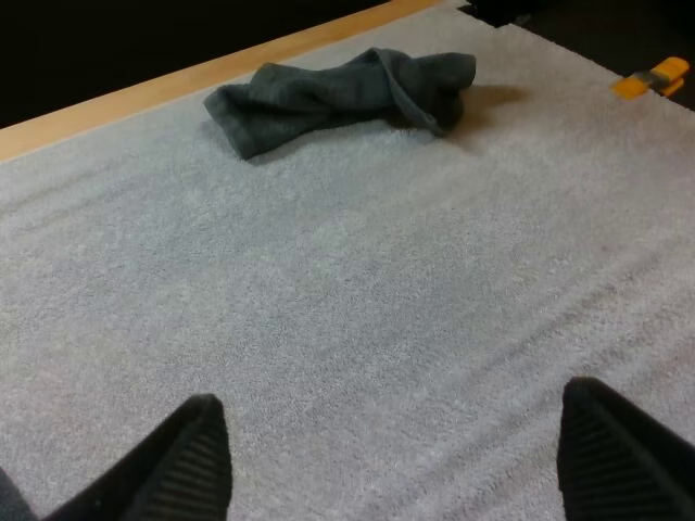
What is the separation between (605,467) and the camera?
8.8 centimetres

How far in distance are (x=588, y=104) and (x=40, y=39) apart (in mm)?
608

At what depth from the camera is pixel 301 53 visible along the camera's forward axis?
2.452 feet

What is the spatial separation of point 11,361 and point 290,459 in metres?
0.201

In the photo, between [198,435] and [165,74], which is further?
[165,74]

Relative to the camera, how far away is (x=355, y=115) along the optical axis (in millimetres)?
652

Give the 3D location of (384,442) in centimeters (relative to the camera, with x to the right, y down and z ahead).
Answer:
(1.4, 10.3, 40.0)

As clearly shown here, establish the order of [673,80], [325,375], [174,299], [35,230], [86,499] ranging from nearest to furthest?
[86,499], [325,375], [174,299], [35,230], [673,80]

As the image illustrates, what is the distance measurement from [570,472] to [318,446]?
312 mm

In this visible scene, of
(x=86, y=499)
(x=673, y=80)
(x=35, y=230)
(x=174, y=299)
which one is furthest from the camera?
(x=673, y=80)

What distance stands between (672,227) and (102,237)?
45.7 centimetres

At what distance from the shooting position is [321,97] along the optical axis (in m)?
0.625

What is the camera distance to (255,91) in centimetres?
60.9

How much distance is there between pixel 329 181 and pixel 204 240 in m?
0.123

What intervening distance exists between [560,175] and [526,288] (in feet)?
0.491

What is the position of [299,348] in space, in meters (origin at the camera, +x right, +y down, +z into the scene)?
(-0.042, 0.052, 0.449)

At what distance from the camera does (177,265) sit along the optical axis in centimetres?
50.4

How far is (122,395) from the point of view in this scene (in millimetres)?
421

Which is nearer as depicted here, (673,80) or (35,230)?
(35,230)

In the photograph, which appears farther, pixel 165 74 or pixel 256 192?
pixel 165 74

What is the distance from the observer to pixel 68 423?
0.407 m

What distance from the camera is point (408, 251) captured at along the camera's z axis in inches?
20.40

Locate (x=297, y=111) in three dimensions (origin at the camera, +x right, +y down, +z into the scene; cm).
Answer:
(-6.0, -15.1, 62.3)
